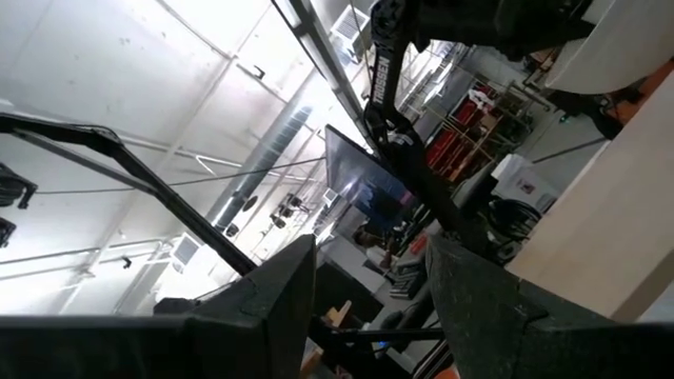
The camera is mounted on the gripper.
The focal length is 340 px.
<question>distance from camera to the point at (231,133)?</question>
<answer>Estimated at 379 centimetres.</answer>
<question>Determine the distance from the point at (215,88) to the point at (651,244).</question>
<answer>I'd say 344 centimetres.</answer>
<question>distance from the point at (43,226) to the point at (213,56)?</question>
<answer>That's roughly 197 centimetres.</answer>
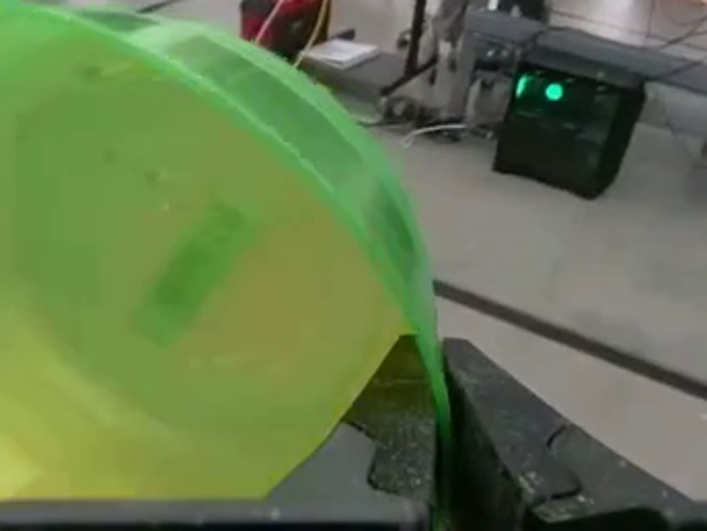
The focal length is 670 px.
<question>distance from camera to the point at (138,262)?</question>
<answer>Estimated at 15 centimetres.</answer>
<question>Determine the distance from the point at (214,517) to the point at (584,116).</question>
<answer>I'd say 296 centimetres.</answer>
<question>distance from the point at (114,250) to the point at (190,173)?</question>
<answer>That's roughly 3 centimetres.</answer>
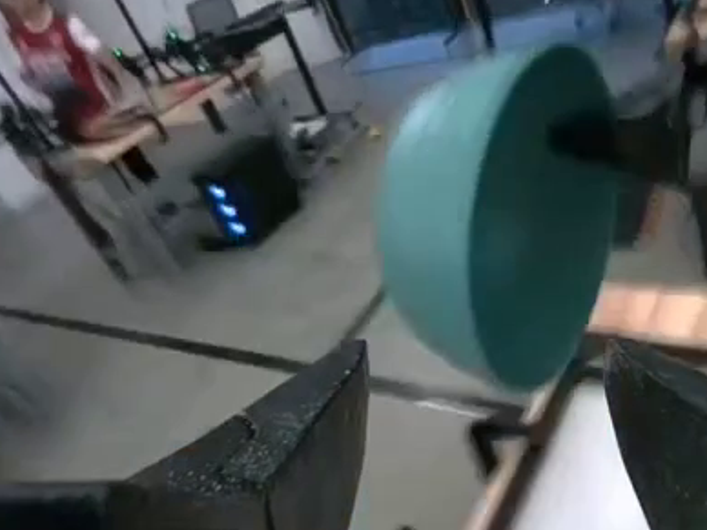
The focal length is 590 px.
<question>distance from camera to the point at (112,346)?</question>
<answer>Estimated at 340 centimetres.</answer>
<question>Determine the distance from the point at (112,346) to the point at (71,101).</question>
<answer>I'd say 142 centimetres.</answer>
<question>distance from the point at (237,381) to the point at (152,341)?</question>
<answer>That's roughly 86 centimetres.</answer>
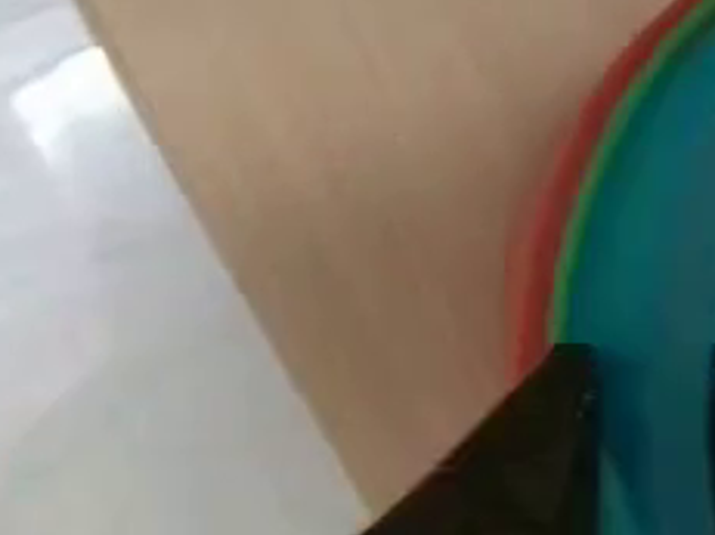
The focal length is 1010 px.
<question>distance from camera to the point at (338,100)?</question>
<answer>Estimated at 17 centimetres.</answer>
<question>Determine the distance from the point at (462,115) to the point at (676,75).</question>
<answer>I'd say 6 centimetres.</answer>
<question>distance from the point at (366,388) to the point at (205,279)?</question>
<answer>That's roughly 16 centimetres.</answer>
